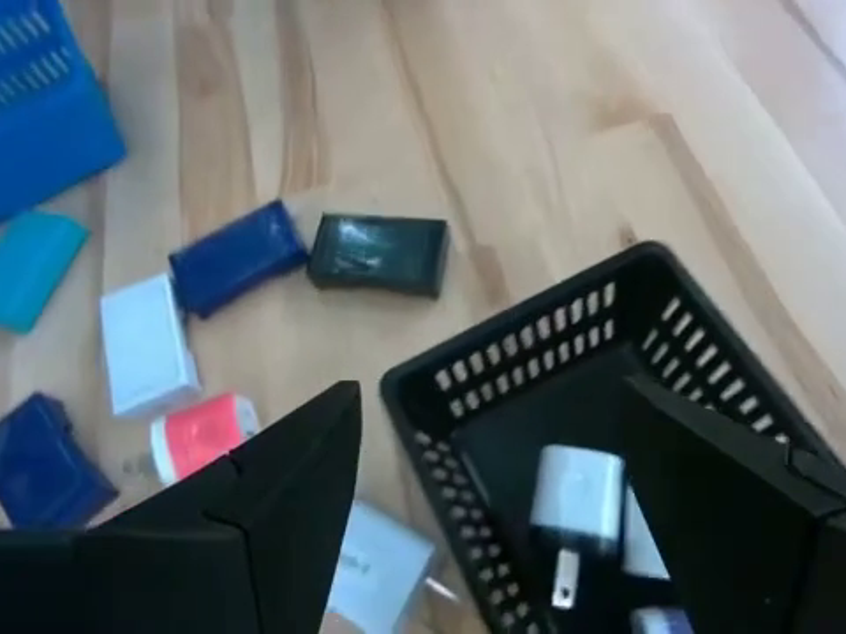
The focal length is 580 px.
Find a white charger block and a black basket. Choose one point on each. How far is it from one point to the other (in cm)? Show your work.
White charger block: at (152, 367), depth ~ 25.3 cm
Black basket: at (504, 393), depth ~ 23.3 cm
Offset across the image ~ 15.4 cm
Depth offset = 25.3 - 23.3 = 2.0 cm
Total distance = sqrt(offset across the image**2 + depth offset**2) = sqrt(15.4**2 + 2.0**2) = 15.5 cm
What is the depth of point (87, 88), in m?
0.284
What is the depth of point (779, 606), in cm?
6.3
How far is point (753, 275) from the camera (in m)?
0.250
